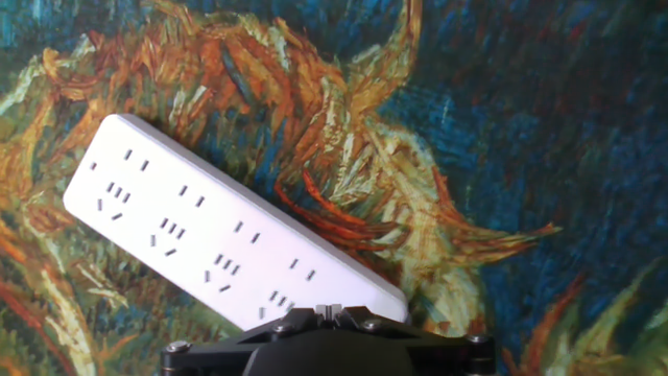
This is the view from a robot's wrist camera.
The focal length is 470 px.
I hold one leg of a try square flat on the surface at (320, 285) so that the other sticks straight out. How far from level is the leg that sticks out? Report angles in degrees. 88
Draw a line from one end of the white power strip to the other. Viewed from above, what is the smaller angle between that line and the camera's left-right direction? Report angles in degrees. 32
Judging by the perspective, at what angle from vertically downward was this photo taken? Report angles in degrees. 11
